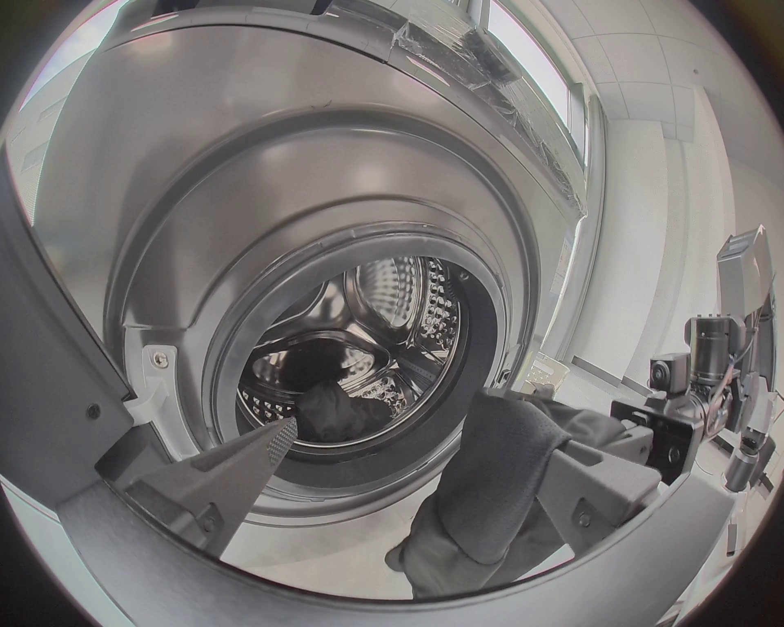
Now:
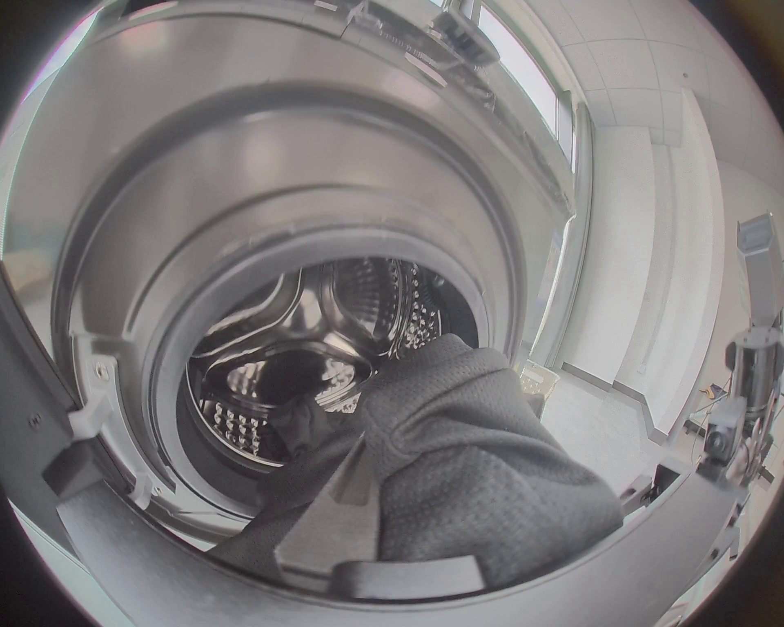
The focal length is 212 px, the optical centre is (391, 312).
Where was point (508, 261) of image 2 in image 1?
[524, 259]
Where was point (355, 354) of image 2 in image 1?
[374, 343]
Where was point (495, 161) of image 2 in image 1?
[515, 170]
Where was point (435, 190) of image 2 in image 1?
[464, 198]
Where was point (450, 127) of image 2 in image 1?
[478, 141]
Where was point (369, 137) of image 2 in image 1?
[412, 152]
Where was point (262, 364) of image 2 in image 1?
[285, 353]
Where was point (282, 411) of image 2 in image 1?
[309, 395]
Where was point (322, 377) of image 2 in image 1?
[342, 365]
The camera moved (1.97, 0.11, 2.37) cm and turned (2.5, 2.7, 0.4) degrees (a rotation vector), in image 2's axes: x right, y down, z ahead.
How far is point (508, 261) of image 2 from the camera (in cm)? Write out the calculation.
Same point in image 1: (524, 259)
Lens distortion: too large to triangulate
Depth ≈ 20.4 cm
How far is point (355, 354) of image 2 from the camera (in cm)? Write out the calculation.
Same point in image 1: (374, 343)
Lens distortion: small
Without the rotation = (374, 343) rotated by (-2.5, -2.7, -0.4) degrees = (364, 353)
Shift in x = 364 - 355 = 9 px, too small to triangulate
Depth ≈ 48.9 cm
